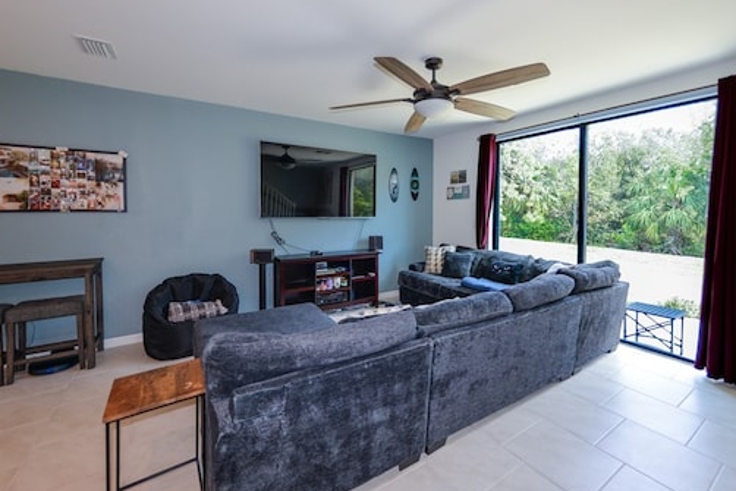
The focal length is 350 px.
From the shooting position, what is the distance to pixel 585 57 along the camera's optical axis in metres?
2.52

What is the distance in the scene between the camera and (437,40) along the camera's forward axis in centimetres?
228

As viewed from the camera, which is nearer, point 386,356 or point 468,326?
point 386,356

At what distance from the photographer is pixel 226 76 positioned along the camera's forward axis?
3.05 meters

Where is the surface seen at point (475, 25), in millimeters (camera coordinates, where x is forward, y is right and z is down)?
(2086, 687, -1392)

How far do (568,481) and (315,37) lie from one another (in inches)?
117

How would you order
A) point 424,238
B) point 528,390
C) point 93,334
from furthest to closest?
1. point 424,238
2. point 93,334
3. point 528,390

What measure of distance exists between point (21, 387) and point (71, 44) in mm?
2514

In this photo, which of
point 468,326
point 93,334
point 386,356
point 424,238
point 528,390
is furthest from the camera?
point 424,238

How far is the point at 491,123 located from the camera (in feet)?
15.0

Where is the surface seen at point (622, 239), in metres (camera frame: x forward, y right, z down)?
(3.50, 2.66, -0.07)

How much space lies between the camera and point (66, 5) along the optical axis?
201 cm

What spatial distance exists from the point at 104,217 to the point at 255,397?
302 centimetres

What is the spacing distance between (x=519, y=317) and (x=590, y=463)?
82 centimetres

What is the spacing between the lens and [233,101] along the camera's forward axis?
375 cm

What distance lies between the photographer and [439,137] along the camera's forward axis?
5416 millimetres

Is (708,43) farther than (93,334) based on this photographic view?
No

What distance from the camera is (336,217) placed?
472 centimetres

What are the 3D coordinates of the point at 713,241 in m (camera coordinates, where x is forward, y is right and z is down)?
(2.68, 2.80, -0.04)

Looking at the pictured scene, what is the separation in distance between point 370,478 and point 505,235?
3.83m

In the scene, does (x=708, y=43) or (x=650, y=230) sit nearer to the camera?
(x=708, y=43)

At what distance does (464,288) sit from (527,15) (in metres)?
2.75

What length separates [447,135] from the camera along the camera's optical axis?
17.4 ft
